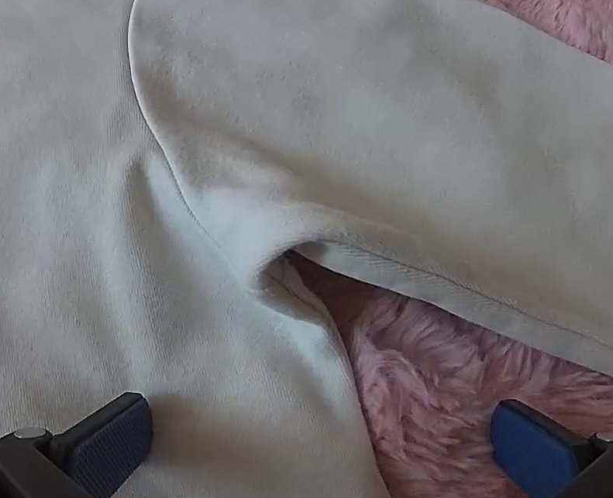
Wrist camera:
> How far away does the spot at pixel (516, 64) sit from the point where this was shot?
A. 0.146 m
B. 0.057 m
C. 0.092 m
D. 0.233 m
D.
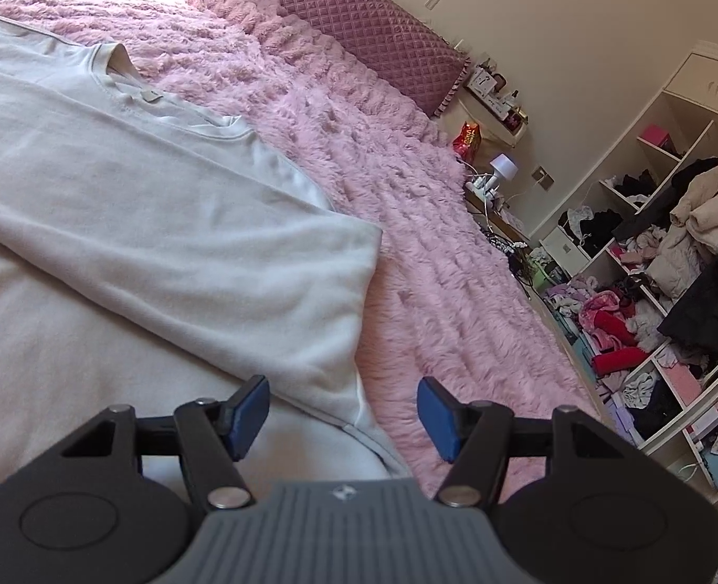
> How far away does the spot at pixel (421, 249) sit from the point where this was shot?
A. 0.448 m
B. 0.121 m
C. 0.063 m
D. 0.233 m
A.
